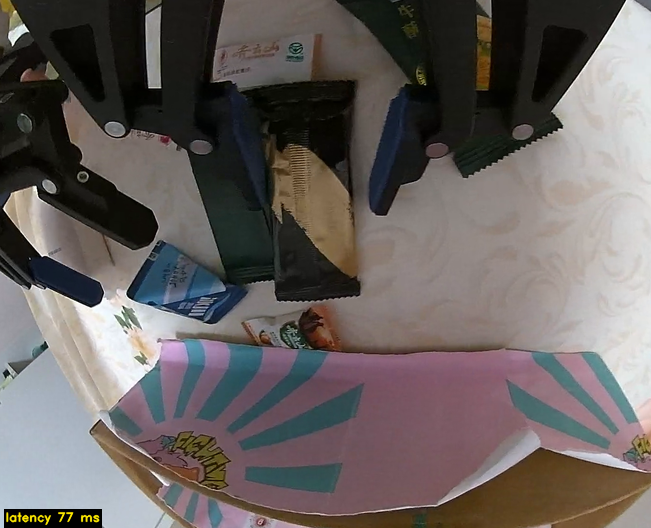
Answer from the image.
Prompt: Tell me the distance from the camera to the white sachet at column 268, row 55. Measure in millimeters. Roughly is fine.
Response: 102 millimetres.

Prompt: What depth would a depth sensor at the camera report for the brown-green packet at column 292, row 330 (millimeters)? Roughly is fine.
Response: 159 millimetres.

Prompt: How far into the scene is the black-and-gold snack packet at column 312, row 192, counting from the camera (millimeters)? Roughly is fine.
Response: 115 millimetres.

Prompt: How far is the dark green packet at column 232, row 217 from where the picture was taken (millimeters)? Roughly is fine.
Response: 139 millimetres.

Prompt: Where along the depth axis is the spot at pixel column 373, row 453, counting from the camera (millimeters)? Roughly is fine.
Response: 98 millimetres.

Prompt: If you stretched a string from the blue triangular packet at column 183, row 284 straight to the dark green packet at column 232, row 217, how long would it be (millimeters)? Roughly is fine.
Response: 45 millimetres.

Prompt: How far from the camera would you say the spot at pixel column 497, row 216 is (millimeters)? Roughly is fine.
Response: 113 millimetres.

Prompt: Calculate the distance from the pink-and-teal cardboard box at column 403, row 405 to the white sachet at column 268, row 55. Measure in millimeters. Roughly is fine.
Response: 166 millimetres.

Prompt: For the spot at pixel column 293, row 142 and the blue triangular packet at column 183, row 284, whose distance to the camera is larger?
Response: The blue triangular packet at column 183, row 284.

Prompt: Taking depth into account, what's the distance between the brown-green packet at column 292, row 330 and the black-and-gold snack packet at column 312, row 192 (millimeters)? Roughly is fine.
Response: 79 millimetres.

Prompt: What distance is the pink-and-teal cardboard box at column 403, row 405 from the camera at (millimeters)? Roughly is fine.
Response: 121 millimetres.

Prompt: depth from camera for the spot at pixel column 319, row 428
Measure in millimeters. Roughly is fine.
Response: 116 millimetres.

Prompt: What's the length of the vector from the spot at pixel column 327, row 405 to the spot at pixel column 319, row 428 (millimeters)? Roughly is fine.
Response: 16 millimetres.

